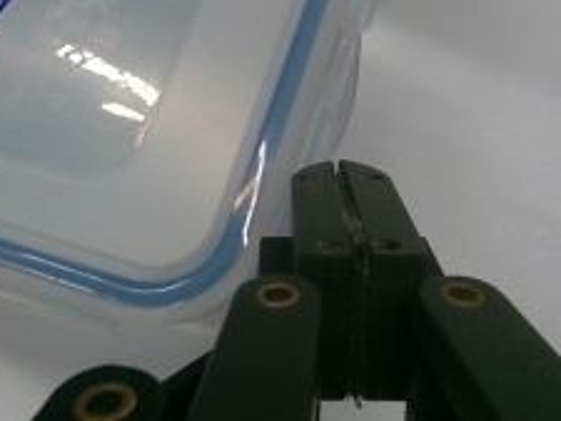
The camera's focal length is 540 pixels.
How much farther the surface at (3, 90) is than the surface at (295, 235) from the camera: 3.1 cm.
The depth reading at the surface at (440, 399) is 6.9 cm.
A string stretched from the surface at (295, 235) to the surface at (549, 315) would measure 10.3 cm.
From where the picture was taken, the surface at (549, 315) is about 15.2 cm away.
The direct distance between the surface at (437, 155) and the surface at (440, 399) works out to 11.3 cm.
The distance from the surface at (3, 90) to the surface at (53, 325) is 8.1 cm.
